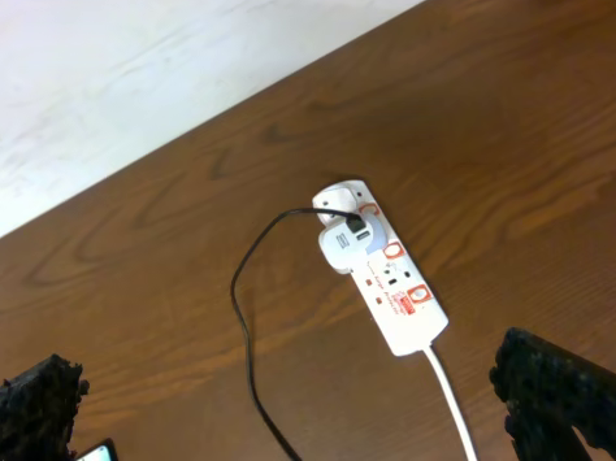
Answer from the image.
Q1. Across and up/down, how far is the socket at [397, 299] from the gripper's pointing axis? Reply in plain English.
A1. Go 13.2 cm to the right and 18.2 cm down.

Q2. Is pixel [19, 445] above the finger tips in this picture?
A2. No.

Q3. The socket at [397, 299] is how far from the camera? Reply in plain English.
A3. It's about 44.1 cm away.

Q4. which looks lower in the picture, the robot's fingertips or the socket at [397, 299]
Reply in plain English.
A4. The robot's fingertips are lower in the picture.

